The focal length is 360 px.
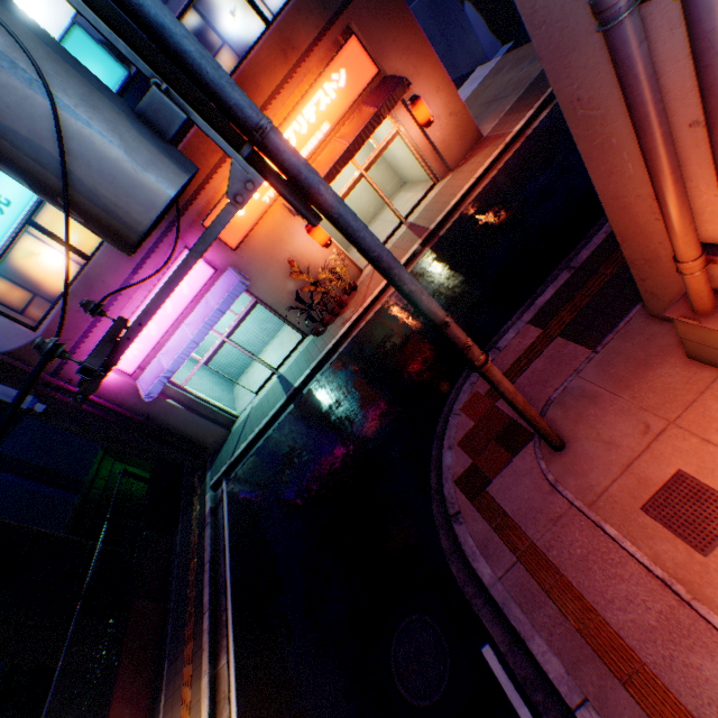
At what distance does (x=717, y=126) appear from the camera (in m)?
2.42

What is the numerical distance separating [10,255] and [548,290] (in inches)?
551

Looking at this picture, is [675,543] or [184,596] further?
[184,596]

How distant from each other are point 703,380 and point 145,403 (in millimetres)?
14232

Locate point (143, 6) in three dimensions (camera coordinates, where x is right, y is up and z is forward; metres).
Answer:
(-1.23, 2.00, 2.04)

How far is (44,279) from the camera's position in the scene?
10617 mm

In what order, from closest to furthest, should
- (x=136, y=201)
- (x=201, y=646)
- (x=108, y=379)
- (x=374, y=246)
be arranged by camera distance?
(x=136, y=201)
(x=374, y=246)
(x=201, y=646)
(x=108, y=379)

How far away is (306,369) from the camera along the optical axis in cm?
1248

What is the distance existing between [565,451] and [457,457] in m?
1.79

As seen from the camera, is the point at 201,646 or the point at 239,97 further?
the point at 201,646

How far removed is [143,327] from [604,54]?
14.0 ft

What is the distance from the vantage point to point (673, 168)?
9.77 ft

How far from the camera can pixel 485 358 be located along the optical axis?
4.05 metres

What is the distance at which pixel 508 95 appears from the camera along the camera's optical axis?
13.3 metres

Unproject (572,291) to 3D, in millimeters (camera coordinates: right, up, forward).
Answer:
(3967, 1260, 6664)

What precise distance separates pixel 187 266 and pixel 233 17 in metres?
11.4

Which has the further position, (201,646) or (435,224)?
(435,224)

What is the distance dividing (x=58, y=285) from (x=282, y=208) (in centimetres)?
712

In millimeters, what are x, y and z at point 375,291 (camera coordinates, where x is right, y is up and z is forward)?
(550, 2295, 12141)

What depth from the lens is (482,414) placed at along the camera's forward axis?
6.54m

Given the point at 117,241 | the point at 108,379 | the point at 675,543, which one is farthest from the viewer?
the point at 108,379

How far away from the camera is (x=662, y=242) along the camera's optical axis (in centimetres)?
409

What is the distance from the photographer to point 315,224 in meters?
3.02
